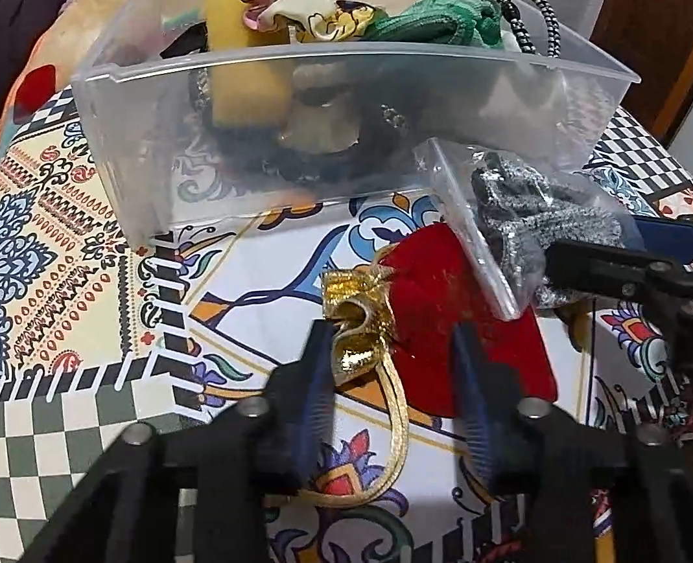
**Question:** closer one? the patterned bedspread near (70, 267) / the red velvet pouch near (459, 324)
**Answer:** I'd say the red velvet pouch.

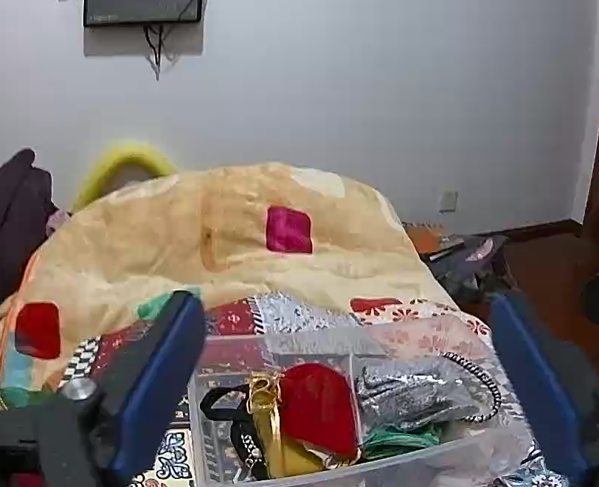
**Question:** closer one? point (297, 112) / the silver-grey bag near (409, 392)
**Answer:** I'd say the silver-grey bag near (409, 392).

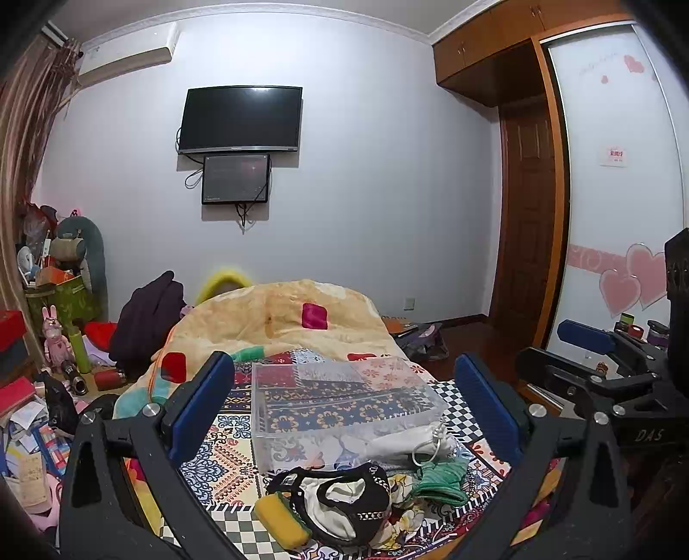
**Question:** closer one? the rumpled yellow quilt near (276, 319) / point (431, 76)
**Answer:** I'd say the rumpled yellow quilt near (276, 319).

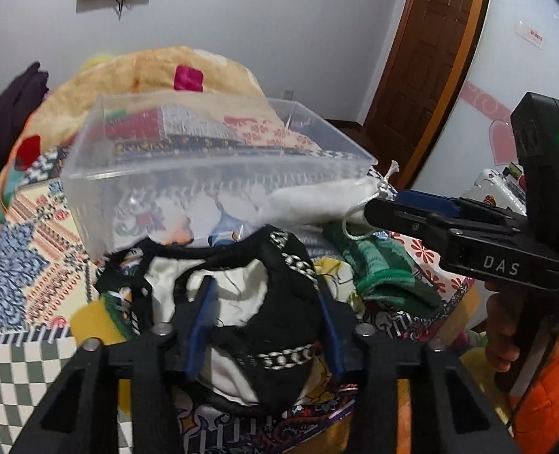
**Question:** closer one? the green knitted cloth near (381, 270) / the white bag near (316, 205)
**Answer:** I'd say the green knitted cloth.

